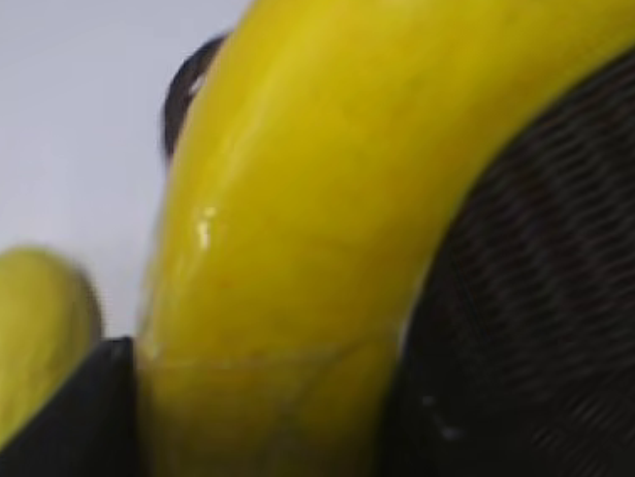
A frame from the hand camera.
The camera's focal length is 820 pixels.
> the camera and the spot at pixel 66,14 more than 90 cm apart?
no
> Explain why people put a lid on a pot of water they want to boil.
A lid traps heat and steam, so the water boils sooner.
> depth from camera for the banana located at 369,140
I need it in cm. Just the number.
7.8
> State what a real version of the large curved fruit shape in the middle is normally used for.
A real banana is normally peeled and eaten as food.
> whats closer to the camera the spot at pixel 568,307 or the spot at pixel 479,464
spot at pixel 479,464
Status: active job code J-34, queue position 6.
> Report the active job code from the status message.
The active job code is J-34.
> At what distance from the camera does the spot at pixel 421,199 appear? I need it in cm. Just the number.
8.3
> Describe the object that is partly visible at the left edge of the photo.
It is a blurry yellow object with a rounded top end.
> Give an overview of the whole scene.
A close-up, blurry view is dominated by a glossy, curved item against a pale background. Black material with a ribbed texture is on the right, with more black at the lower left. Other items are partly visible on the left, including a dark rounded one peeking out near the top.
